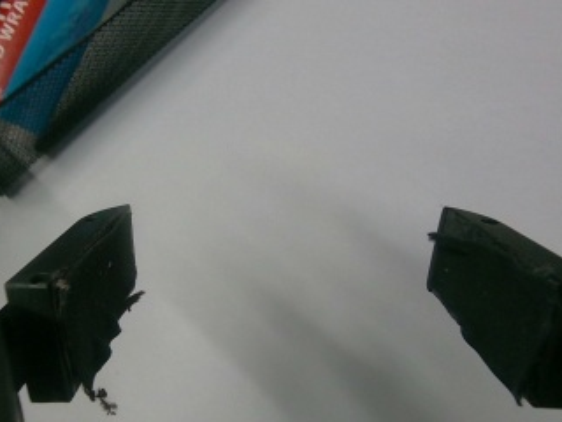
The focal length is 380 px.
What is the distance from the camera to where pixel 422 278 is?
19.5 centimetres

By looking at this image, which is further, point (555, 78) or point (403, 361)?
point (555, 78)

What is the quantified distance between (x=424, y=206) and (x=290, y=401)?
0.122 meters

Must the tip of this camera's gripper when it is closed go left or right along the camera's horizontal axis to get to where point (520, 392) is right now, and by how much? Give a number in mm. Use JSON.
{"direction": "right", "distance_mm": 46}

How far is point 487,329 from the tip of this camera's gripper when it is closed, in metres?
0.057

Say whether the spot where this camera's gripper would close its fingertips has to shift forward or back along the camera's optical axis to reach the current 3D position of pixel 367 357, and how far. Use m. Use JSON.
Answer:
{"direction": "forward", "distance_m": 0.066}

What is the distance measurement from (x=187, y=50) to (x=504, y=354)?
0.330m

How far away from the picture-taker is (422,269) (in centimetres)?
19.7

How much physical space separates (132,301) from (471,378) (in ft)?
0.552

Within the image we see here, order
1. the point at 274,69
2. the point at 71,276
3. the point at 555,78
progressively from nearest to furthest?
the point at 71,276 < the point at 555,78 < the point at 274,69

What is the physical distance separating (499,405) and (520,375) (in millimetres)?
111

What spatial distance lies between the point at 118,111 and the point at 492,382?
301 mm

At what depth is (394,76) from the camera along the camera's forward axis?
27.2 centimetres

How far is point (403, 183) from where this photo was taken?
226 mm

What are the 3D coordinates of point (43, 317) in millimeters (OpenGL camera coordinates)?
(-40, -18, -61)

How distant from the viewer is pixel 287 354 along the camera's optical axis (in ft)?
0.606

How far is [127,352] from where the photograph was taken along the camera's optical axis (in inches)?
7.70

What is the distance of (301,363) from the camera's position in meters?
0.182

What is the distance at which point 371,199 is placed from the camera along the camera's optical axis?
8.80 inches

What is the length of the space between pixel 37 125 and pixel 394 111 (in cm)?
25.3

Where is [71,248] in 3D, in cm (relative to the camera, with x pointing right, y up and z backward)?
(-4.1, -0.7, -7.1)

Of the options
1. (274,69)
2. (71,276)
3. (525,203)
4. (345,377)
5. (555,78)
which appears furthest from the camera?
(274,69)

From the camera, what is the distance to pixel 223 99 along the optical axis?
28.9cm

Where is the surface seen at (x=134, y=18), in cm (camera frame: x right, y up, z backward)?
(-11.5, 15.0, -28.7)

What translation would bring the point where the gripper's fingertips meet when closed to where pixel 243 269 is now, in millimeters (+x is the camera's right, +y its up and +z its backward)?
(-19, -26, -99)

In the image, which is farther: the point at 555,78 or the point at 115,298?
the point at 555,78

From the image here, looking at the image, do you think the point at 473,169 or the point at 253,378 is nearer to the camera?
the point at 253,378
